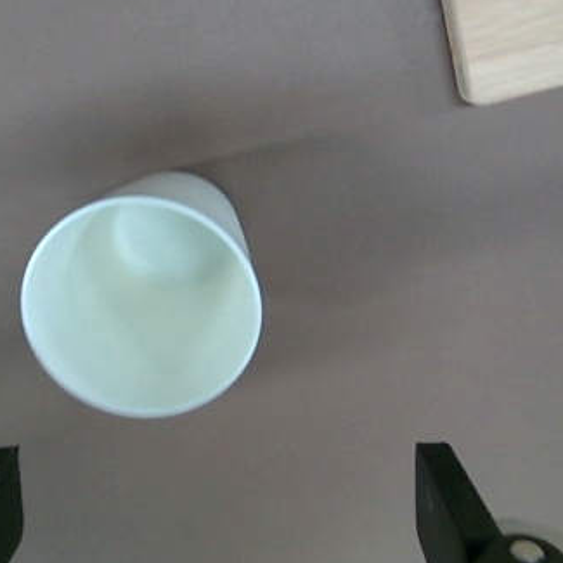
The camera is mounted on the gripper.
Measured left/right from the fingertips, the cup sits four centimetres to the left.
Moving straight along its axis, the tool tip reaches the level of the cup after twelve centimetres.
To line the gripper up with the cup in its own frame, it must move one centimetre up.
